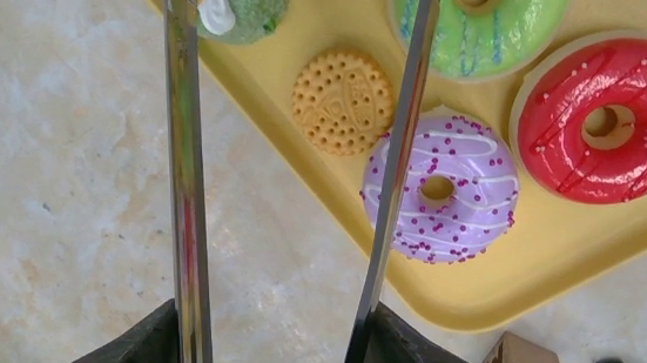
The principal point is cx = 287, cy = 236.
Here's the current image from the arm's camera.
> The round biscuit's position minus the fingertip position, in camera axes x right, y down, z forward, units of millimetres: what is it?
(30, -84, 86)
